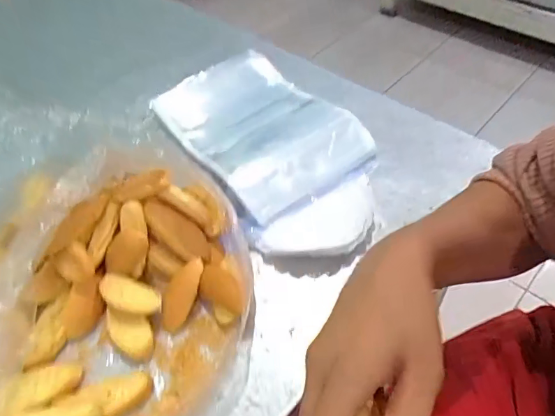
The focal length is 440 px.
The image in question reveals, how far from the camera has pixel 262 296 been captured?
48.8cm

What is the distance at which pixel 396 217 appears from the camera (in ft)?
1.764

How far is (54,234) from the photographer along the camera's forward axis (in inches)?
18.59

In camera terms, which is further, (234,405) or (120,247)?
(120,247)

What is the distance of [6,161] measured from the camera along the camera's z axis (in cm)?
55.2

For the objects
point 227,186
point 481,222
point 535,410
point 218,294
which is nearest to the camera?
point 481,222

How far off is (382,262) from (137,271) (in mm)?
318

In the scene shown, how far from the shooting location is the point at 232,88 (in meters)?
0.681

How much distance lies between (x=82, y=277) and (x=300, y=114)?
34.5cm

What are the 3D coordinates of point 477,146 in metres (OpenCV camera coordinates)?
(0.270, -0.083, 0.581)

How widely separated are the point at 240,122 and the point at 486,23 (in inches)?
68.52

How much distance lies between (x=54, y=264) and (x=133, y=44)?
1.063m

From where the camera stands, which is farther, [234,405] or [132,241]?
[132,241]

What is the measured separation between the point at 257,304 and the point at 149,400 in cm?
13.8

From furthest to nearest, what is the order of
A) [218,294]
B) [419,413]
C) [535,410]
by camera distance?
[218,294] → [535,410] → [419,413]

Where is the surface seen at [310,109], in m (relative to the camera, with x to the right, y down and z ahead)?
(0.047, -0.140, 0.623)

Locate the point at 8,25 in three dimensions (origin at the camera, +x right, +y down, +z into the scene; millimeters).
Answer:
(-821, -557, 1369)

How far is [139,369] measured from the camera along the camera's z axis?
17.70 inches

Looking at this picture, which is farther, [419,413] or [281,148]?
[281,148]

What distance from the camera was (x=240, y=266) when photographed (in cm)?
48.9

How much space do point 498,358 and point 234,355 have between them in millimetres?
253

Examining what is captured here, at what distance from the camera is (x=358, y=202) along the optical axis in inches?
21.77

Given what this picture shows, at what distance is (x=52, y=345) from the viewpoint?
0.464 metres
